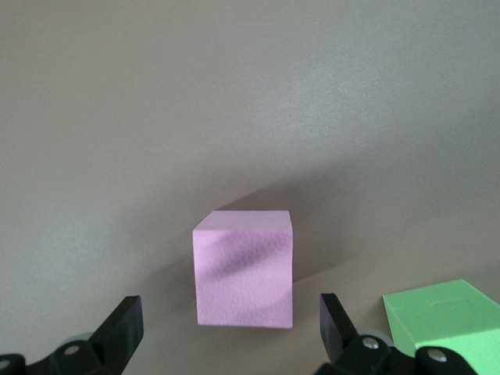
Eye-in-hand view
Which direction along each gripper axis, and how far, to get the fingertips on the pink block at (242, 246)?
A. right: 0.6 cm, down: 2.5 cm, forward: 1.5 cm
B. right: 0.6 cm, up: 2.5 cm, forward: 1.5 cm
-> B.
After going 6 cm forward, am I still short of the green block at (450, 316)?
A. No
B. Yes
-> A.
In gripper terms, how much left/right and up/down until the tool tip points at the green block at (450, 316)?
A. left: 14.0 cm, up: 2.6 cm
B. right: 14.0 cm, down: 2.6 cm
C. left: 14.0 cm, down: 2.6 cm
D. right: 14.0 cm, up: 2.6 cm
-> B.
